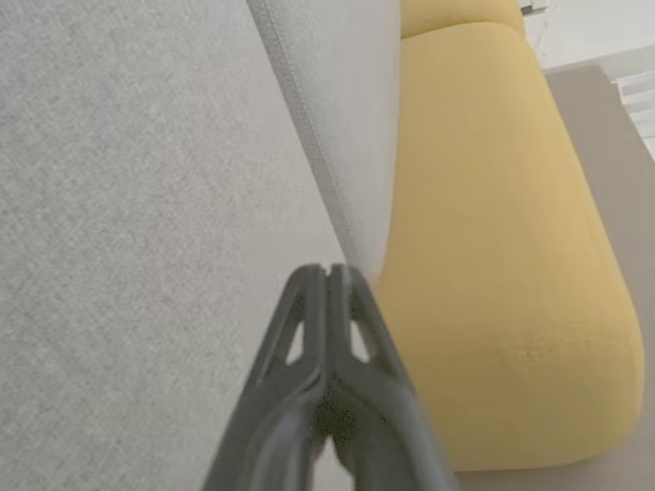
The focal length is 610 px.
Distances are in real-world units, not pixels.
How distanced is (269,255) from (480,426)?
2.123 feet

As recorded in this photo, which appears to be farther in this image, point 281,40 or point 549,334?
point 549,334

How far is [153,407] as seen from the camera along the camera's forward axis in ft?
0.751

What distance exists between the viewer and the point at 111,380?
210 mm

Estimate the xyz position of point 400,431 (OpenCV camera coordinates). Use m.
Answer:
(0.008, 0.021, 0.071)

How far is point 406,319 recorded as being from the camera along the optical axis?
2.836 feet

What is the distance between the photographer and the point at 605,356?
2.639 feet

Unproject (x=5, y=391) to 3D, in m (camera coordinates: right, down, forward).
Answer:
(-0.091, 0.041, 0.171)

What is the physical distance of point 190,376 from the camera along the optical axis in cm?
25.4

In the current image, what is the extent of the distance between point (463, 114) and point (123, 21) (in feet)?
3.539

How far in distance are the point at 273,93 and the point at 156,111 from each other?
188mm

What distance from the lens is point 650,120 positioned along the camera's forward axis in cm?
197.1

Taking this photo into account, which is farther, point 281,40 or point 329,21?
point 329,21

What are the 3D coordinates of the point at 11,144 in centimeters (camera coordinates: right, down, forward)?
(-9.6, -3.1, 18.2)

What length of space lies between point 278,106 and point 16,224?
0.935ft

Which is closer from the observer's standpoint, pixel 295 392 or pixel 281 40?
pixel 295 392

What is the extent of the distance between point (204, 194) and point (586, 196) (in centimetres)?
91.4

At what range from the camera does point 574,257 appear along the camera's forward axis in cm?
89.1

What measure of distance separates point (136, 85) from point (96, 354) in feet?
0.365

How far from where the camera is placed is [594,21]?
6.877ft

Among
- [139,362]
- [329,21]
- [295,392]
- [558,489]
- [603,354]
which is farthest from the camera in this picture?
[558,489]

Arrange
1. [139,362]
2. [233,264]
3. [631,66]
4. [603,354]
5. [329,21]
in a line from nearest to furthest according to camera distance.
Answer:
[139,362] < [233,264] < [329,21] < [603,354] < [631,66]

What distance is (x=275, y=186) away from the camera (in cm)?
38.3
